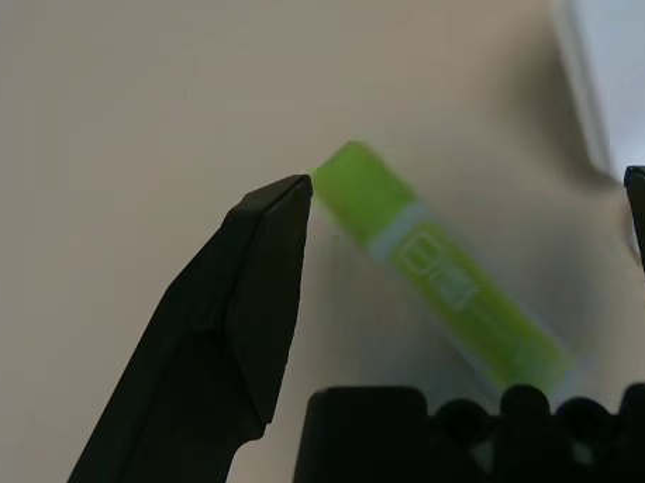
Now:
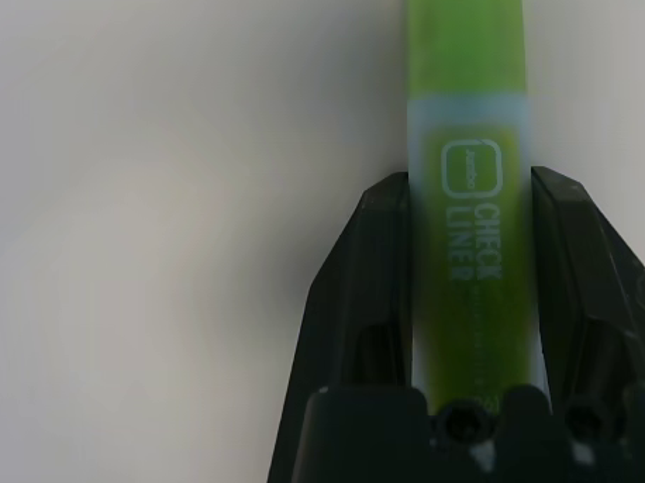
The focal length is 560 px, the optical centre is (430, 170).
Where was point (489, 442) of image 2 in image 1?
on the gripper
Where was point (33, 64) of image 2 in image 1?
[67, 345]
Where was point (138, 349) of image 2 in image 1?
out of view
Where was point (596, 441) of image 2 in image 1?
on the gripper
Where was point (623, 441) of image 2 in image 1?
on the gripper
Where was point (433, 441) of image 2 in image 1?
on the gripper
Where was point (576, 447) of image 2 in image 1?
on the gripper
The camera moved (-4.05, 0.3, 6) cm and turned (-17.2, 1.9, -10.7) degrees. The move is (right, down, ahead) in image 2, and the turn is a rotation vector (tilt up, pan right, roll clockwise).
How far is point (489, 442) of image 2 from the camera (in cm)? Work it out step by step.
Match in image 1: it moves with the camera, so can't triangulate
Estimated depth ≈ 6.0 cm
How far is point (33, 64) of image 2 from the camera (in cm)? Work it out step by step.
Match in image 1: (67, 345)
Lens distortion: small
Without the rotation = (67, 345) rotated by (17.2, -1.9, 10.7) degrees = (41, 104)
Shift in y = 104 − 64 = 40 px
Pixels from centre = 104 − 170 = -66 px
Depth = (focal length × move down − pixels from centre × move ahead) ÷ shift = (560 × 0.3 − (-66) × 6) ÷ 40 = (168 − (-396)) ÷ 40 = 564 ÷ 40 = 14.1 cm
